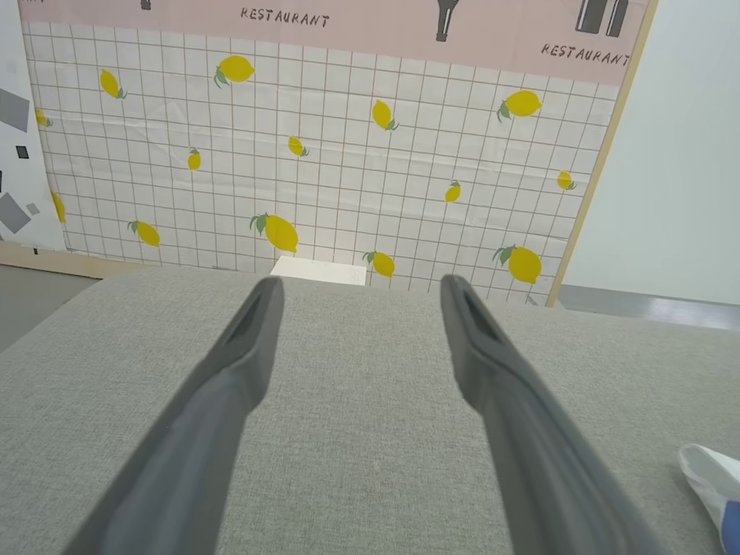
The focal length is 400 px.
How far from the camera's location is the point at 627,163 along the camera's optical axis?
103.9 cm

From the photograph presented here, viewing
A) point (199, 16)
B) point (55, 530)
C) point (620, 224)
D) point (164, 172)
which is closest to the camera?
point (55, 530)

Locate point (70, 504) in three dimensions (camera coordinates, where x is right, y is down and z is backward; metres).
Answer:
(-0.166, 0.127, -0.210)

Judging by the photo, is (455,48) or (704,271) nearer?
(455,48)

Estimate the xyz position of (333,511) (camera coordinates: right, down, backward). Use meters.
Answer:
(-0.021, 0.132, -0.227)

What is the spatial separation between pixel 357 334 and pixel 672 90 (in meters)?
1.068

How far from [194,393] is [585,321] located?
1.535 feet

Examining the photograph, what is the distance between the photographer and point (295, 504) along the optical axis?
0.744 feet

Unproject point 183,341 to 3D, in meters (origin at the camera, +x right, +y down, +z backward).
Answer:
(-0.164, 0.056, -0.342)

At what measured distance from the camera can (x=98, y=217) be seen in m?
0.969

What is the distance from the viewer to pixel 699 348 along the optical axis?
43.3 centimetres

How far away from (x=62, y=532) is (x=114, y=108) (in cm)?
91.8

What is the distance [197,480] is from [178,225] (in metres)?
1.026

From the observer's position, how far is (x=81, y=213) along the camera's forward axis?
96.4cm

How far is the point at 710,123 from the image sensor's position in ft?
3.241

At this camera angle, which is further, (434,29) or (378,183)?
(378,183)

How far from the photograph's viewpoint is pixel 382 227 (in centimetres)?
94.9

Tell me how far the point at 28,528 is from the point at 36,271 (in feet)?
3.874

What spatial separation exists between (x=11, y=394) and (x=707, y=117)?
1.392m

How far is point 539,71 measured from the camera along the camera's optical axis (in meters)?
0.791

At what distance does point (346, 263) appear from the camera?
3.277 feet

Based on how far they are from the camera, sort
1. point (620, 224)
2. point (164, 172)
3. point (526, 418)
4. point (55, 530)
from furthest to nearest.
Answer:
point (620, 224), point (164, 172), point (55, 530), point (526, 418)

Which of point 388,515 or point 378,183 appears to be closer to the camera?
point 388,515
